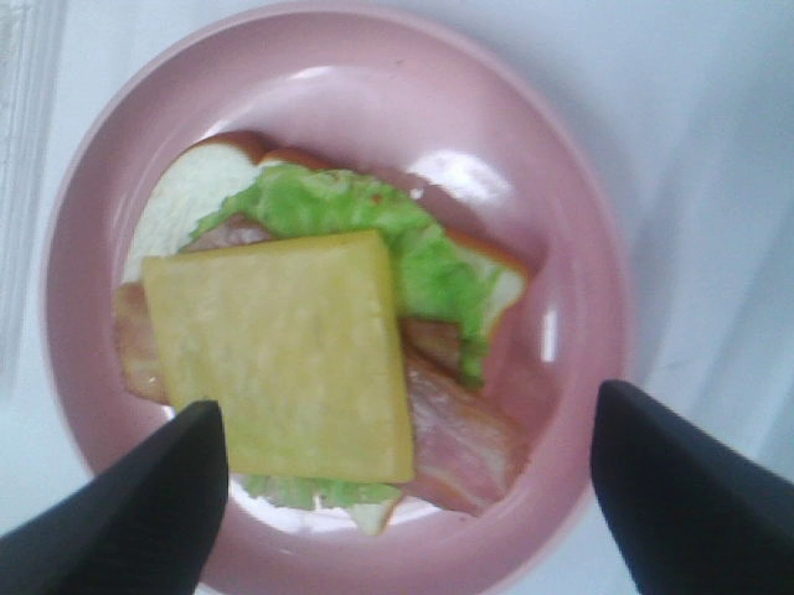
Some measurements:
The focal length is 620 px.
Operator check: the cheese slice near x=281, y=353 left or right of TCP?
I'd say left.
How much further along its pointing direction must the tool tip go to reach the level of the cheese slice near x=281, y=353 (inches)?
3.0 inches ahead.
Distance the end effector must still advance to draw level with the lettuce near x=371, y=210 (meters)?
It's 0.087 meters.
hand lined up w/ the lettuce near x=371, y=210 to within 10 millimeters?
no
